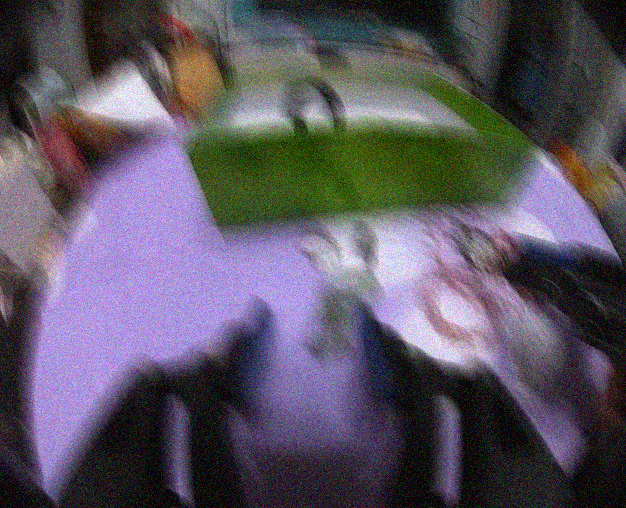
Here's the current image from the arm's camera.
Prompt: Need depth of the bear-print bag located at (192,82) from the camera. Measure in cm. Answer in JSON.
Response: {"answer_cm": 24.8}

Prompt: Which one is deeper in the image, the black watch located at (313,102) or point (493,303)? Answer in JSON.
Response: {"answer": "black watch located at (313,102)"}

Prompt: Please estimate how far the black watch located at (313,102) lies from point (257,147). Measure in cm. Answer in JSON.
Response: {"answer_cm": 21.4}

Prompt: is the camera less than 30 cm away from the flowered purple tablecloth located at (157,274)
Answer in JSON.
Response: {"answer": true}

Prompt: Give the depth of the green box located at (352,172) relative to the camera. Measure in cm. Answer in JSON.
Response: {"answer_cm": 13.6}

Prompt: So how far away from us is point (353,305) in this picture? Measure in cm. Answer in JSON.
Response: {"answer_cm": 13.1}

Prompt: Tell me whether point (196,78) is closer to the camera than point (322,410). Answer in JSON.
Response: {"answer": false}

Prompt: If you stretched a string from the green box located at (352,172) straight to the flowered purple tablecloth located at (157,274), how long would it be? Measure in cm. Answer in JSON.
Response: {"answer_cm": 14.5}

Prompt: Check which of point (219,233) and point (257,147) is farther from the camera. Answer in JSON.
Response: {"answer": "point (219,233)"}

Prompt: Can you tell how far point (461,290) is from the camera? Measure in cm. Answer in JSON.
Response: {"answer_cm": 13.6}

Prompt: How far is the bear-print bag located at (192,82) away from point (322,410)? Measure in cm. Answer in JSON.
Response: {"answer_cm": 38.8}

